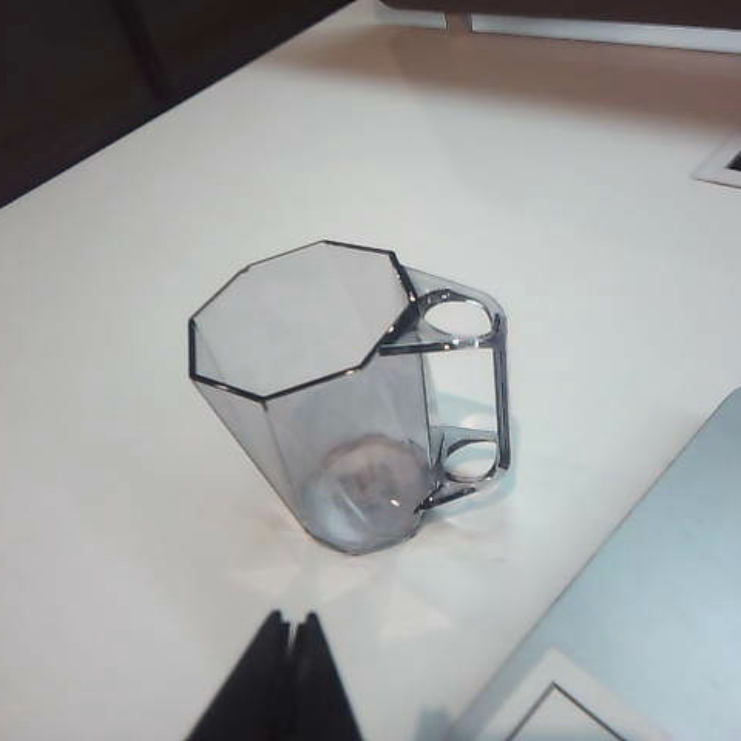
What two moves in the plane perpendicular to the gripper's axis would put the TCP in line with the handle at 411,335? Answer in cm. It's 2.2 cm right and 2.3 cm down.
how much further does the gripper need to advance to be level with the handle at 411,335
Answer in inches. 5.1 in more.
